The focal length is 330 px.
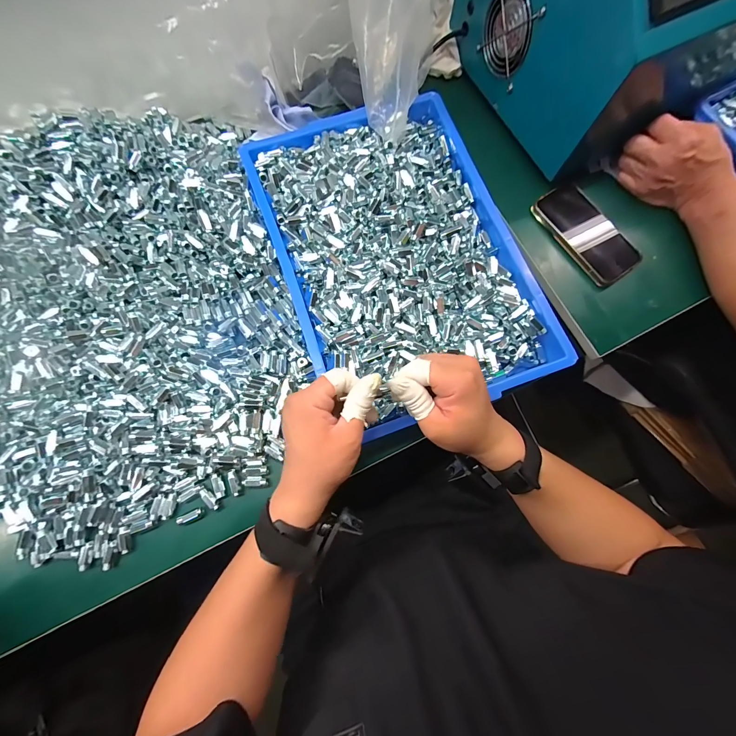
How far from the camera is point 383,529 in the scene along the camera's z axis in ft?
1.583

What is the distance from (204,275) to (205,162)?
0.538 feet

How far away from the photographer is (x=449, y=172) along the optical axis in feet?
1.461

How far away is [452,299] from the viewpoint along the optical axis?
0.421 m

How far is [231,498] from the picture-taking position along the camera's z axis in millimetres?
378

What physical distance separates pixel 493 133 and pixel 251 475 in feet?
2.022

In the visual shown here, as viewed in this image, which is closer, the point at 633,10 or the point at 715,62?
the point at 633,10

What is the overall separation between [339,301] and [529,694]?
0.366 meters

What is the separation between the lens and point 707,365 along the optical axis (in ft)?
1.878

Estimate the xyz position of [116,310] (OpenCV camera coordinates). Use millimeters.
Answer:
(-308, -70, 403)

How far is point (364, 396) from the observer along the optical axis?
283 mm

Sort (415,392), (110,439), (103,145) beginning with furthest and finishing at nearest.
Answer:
(103,145) → (110,439) → (415,392)

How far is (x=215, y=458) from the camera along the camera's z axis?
37.0 centimetres

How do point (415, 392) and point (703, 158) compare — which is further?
point (703, 158)

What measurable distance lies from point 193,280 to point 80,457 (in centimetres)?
23.5

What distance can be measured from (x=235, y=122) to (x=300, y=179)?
0.545 ft

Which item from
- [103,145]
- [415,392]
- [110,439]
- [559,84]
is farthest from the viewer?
[103,145]

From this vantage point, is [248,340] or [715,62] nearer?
[248,340]

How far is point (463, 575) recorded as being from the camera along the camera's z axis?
0.329 metres

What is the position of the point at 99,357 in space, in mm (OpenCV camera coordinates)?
(-310, -12, 380)

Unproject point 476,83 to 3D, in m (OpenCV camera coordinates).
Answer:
(0.169, -0.444, 0.514)

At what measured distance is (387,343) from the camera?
387mm

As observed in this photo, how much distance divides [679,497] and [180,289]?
1.042 meters
